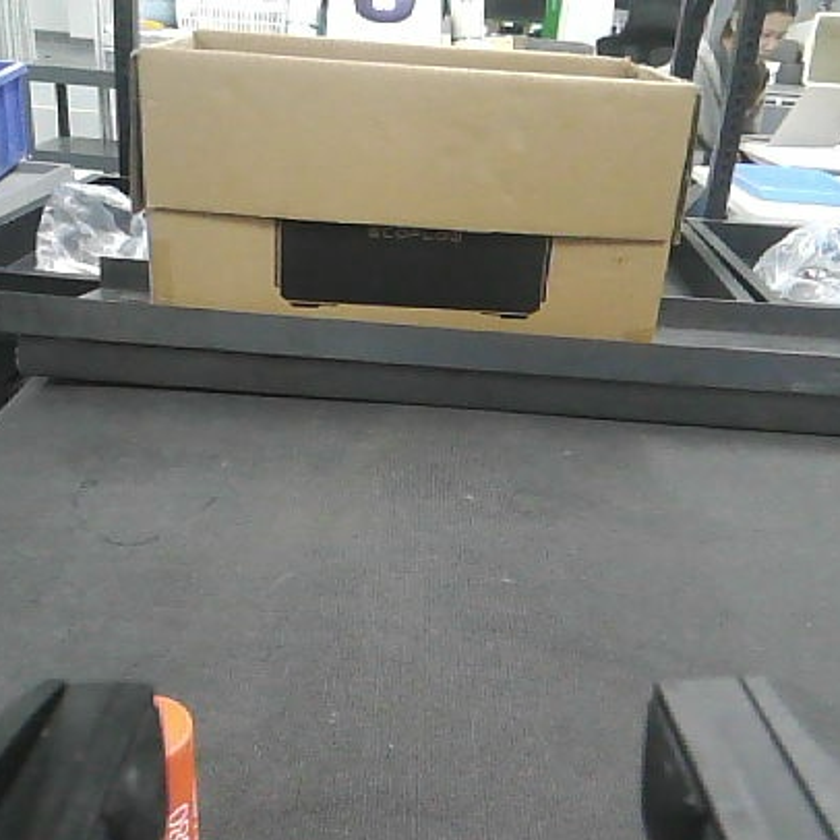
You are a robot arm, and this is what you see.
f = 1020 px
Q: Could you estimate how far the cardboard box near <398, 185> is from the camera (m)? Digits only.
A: 0.868
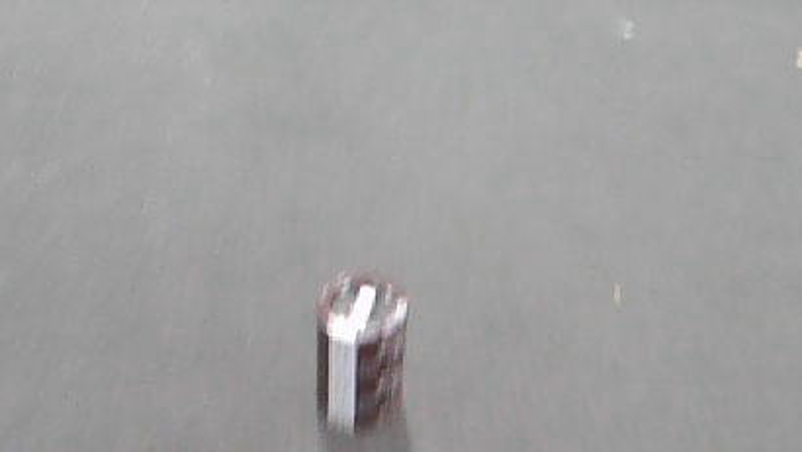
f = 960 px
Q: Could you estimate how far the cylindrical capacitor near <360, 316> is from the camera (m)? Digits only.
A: 0.307
